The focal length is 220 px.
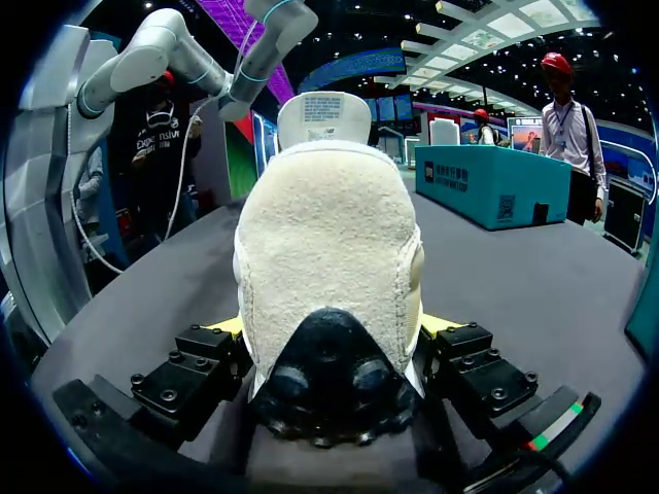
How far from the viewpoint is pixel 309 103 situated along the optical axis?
145 mm

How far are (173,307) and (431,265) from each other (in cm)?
28.2

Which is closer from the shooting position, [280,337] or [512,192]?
[280,337]

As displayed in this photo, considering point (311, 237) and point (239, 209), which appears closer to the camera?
point (311, 237)

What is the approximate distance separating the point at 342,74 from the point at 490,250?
6817mm

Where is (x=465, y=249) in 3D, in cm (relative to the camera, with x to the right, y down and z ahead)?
(17.3, 1.7, 25.0)

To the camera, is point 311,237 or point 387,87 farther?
point 387,87

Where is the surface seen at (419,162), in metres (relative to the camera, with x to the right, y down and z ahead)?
(0.245, -0.215, 0.568)

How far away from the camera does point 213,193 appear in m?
4.164

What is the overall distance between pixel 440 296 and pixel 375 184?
147 mm

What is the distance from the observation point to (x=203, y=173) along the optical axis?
3905 millimetres

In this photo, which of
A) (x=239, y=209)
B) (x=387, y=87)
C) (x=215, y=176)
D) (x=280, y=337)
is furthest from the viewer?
(x=387, y=87)

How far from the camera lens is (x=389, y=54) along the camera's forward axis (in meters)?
4.495

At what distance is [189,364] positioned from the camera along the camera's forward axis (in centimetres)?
5.3

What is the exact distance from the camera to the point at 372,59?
468.3 cm

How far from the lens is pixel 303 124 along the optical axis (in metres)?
0.149

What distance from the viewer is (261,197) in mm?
70

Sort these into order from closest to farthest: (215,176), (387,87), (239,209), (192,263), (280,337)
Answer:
1. (280,337)
2. (192,263)
3. (239,209)
4. (215,176)
5. (387,87)

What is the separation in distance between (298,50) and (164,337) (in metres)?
7.276

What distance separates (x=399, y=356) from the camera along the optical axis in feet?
0.215

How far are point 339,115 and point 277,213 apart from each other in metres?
0.121

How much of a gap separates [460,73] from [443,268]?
7830 millimetres

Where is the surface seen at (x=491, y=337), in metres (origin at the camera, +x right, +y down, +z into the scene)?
(0.062, 0.039, 0.062)
